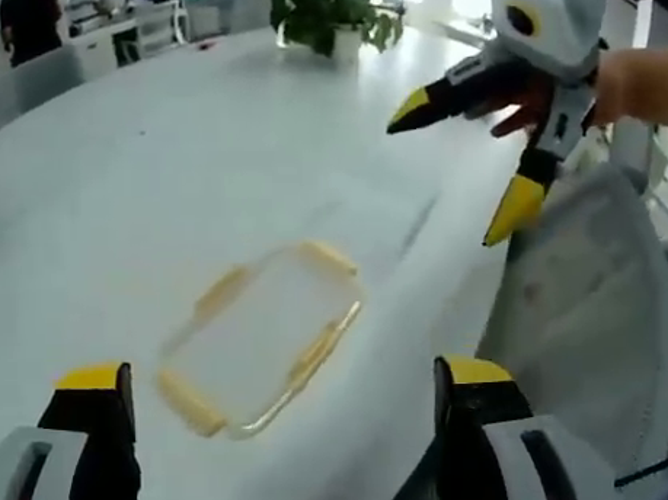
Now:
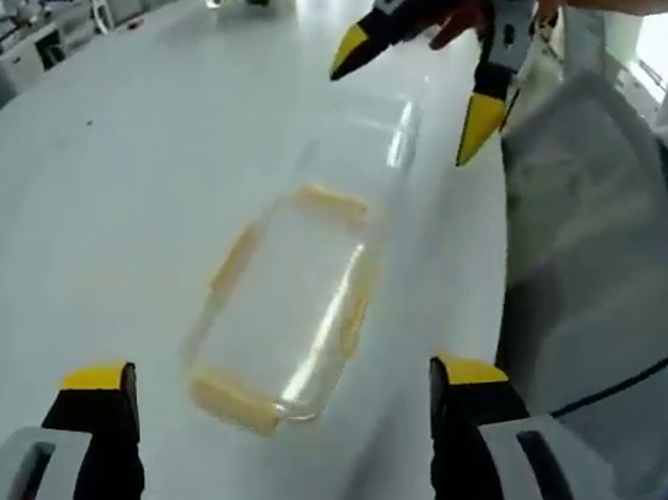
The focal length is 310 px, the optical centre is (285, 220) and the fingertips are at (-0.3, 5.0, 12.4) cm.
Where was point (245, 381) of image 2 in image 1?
[203, 390]
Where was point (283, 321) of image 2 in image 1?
[252, 350]
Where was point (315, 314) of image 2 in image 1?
[282, 352]
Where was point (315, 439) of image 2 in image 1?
[246, 453]
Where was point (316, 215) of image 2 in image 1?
[310, 269]
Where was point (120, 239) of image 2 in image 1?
[138, 243]
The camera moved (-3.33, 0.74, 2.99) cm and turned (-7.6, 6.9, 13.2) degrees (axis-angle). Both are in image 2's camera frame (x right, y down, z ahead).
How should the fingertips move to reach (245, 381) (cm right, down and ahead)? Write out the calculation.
In image 1: (203, 390)
Lens distortion: noticeable, but triangulation still works here
Without the rotation = (203, 390) rotated by (7.6, -6.9, -13.2) degrees = (204, 362)
Shift in x = 204 - 245 = -41 px
Pixels from centre = 204 - 285 = -81 px
Depth = (focal length * move right - pixels from centre * move ahead) / shift = (310 * (-3.33) - (-81) * 2.99) / (-41) = (-1032.3 - (-242.19)) / (-41) = -790.11 / (-41) = 19.3 cm
Right of the camera ≈ -2.7 cm
Down from the camera ≈ 11.2 cm
From the fingertips = (right, down, depth) - fingertips = (-2.7, 11.2, 19.3) - (-0.3, 5.0, 12.4) = (-2.4, 6.2, 6.9) cm
Between the fingers? no
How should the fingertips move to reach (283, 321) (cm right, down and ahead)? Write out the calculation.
In image 1: (252, 350)
Lens distortion: small
Without the rotation = (252, 350) rotated by (7.6, -6.9, -13.2) degrees = (242, 314)
Shift in x = 242 - 283 = -41 px
Pixels from centre = 242 - 285 = -43 px
Depth = (focal length * move right - pixels from centre * move ahead) / shift = (310 * (-3.33) - (-43) * 2.99) / (-41) = (-1032.3 - (-128.57)) / (-41) = -903.73 / (-41) = 22.0 cm
Right of the camera ≈ -0.2 cm
Down from the camera ≈ 7.5 cm
From the fingertips = (right, down, depth) - fingertips = (-0.2, 7.5, 22.0) - (-0.3, 5.0, 12.4) = (0.1, 2.5, 9.6) cm
Between the fingers? no
